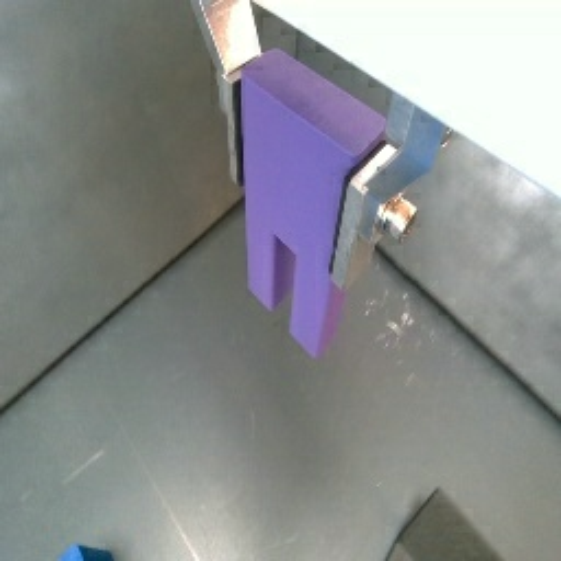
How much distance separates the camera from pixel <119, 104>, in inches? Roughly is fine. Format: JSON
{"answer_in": 11}
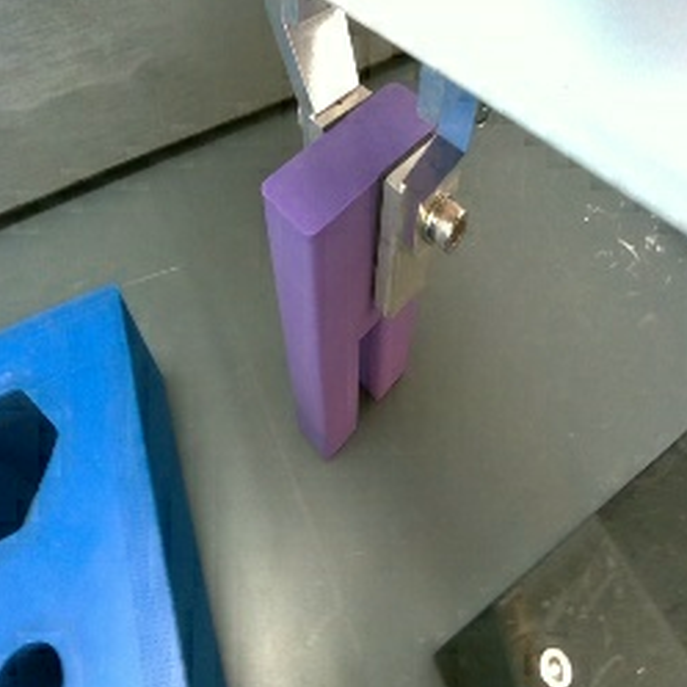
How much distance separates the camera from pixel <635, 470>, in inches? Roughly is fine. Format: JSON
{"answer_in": 7}
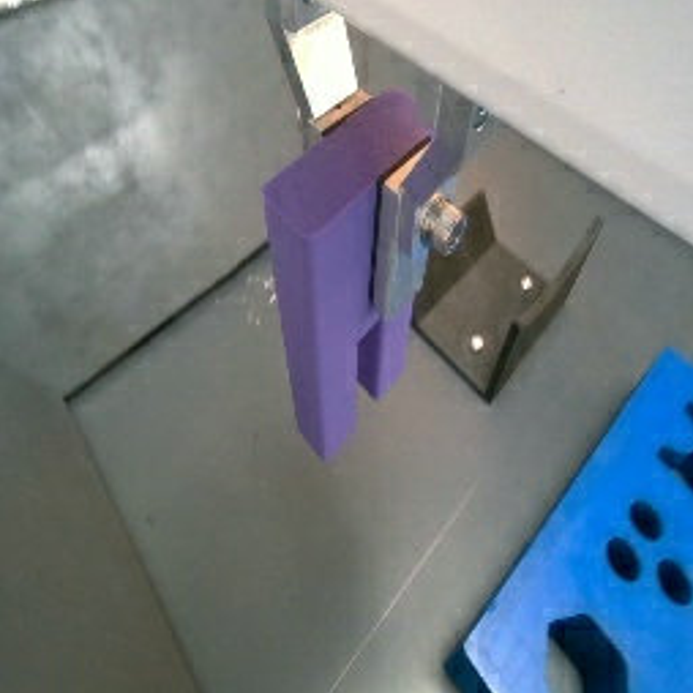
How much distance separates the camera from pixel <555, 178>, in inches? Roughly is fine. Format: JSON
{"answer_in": 19}
